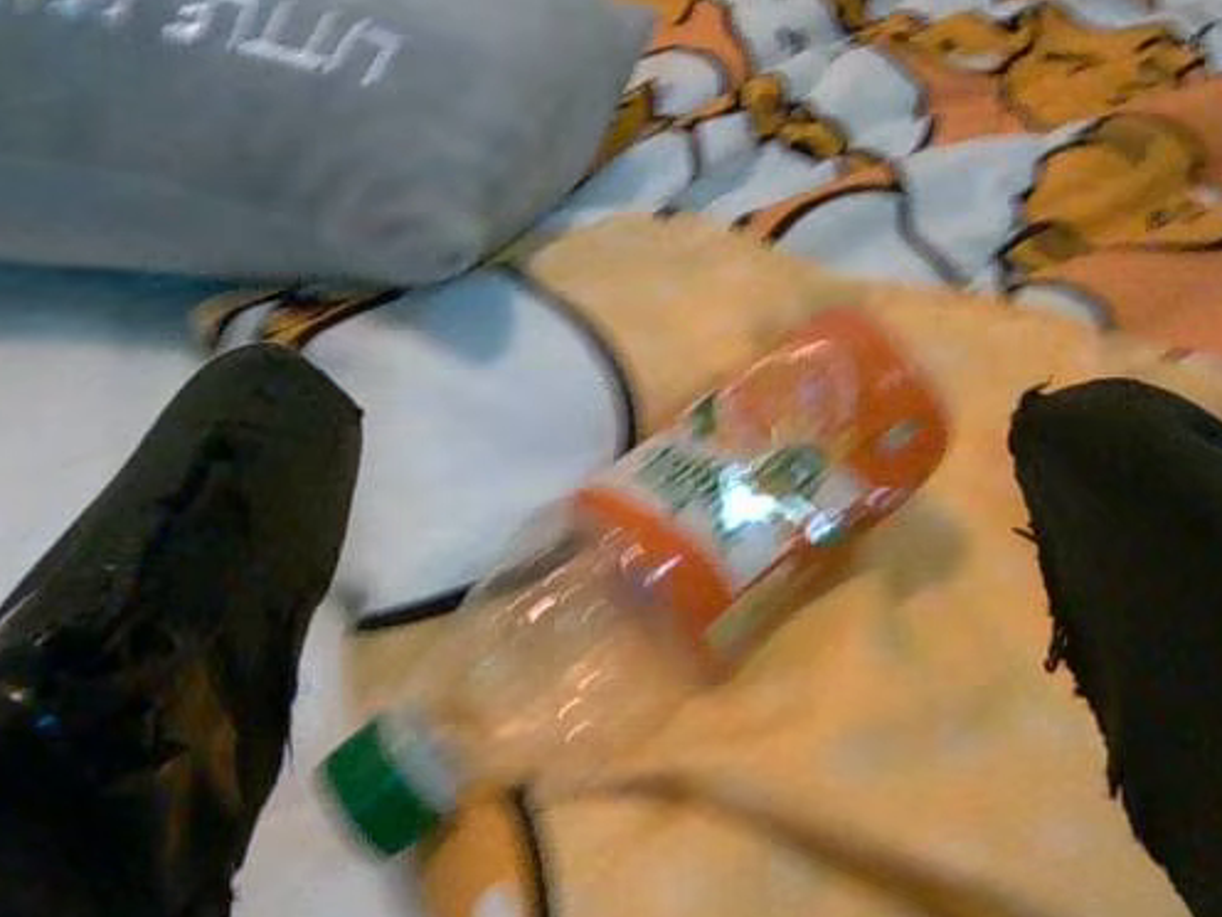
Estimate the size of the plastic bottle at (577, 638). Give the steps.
Real size ~ 17.4 cm
Edges: (360, 832), (898, 354)
Size in pixels = sqrt((898 - 360)**2 + (832 - 354)**2) = 720 px
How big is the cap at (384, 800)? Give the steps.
Real size ~ 2.9 cm
Edges: (344, 743), (414, 844)
Size in pixels = sqrt((414 - 344)**2 + (844 - 743)**2) = 123 px
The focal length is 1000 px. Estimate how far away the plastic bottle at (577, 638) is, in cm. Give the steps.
Distance = focal length * real size / size in pixels = 1000 * 17.4 / 720 = 24.2 cm
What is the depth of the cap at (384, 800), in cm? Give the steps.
Distance = focal length * real size / size in pixels = 1000 * 2.9 / 123 = 23.6 cm
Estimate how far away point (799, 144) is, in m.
0.470
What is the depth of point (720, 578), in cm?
23.3
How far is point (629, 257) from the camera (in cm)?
33.0
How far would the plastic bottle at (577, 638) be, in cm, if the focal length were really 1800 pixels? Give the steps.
Distance = focal length * real size / size in pixels = 1800 * 17.4 / 720 = 43.5 cm
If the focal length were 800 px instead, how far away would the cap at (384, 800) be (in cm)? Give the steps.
Distance = focal length * real size / size in pixels = 800 * 2.9 / 123 = 18.9 cm
